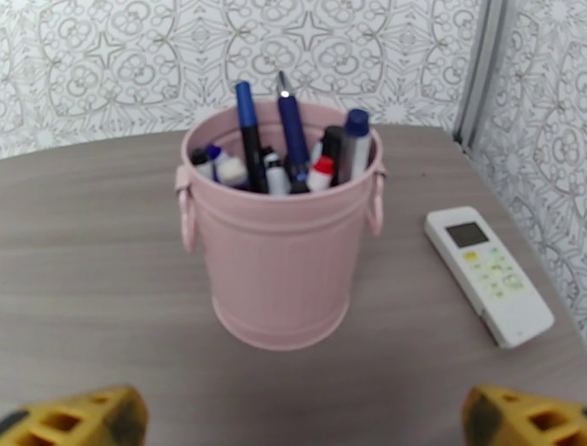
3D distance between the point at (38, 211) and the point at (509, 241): 18in
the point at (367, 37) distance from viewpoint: 15in
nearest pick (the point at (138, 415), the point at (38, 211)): the point at (138, 415)
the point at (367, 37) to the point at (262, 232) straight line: 13in
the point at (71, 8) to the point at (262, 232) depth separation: 6in
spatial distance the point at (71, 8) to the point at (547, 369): 23in
